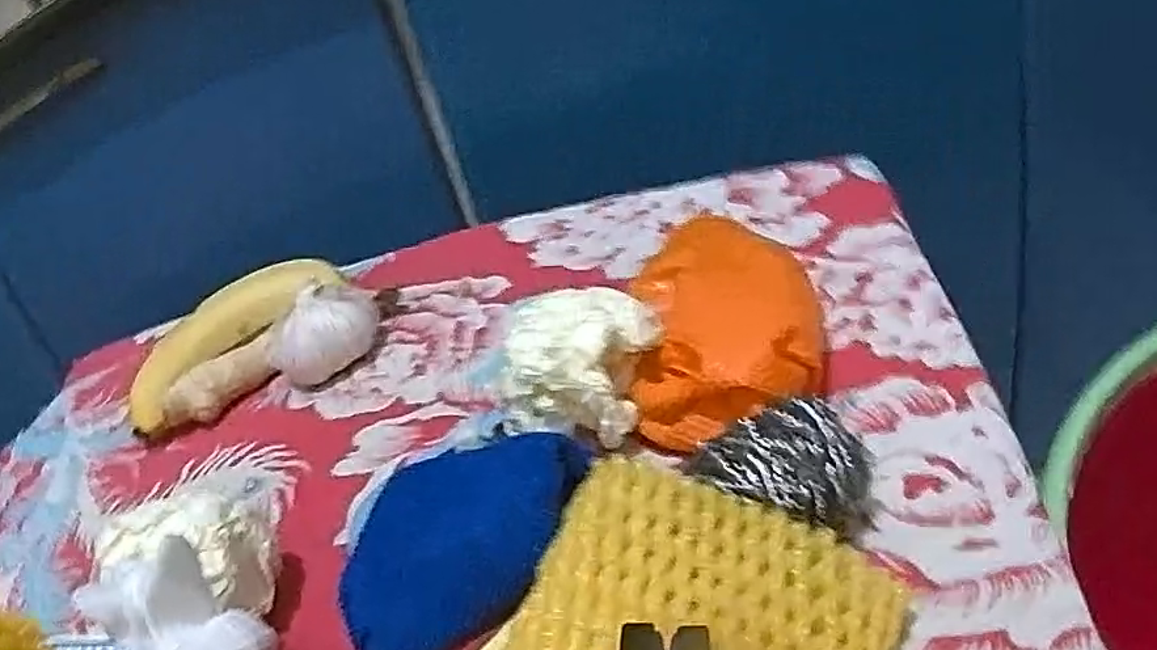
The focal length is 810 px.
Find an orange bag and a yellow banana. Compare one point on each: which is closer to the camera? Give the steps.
Orange bag: pixel (737, 303), depth: about 26.5 cm
Yellow banana: pixel (243, 308), depth: about 39.3 cm
Comparison: 26.5 < 39.3
Closer to the camera: orange bag
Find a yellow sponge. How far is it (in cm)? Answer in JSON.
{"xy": [802, 616], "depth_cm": 18.1}
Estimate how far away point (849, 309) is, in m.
0.312
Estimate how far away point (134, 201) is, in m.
0.484
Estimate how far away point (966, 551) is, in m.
0.213
